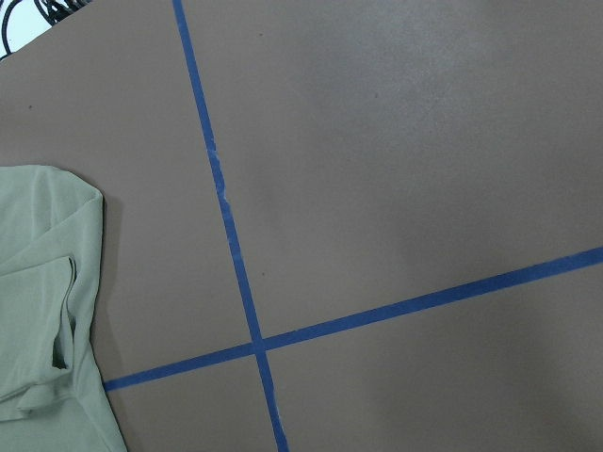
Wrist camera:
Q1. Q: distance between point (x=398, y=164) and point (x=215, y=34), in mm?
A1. Straight line: 219 millimetres.

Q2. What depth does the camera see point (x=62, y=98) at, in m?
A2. 0.479 metres or so.

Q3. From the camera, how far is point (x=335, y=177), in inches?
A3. I'd estimate 14.0 inches.

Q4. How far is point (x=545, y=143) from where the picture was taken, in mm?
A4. It's roughly 303 millimetres from the lens.

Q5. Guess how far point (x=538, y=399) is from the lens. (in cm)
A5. It's 29.0 centimetres away.

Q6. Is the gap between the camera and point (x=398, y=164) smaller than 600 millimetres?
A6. Yes.

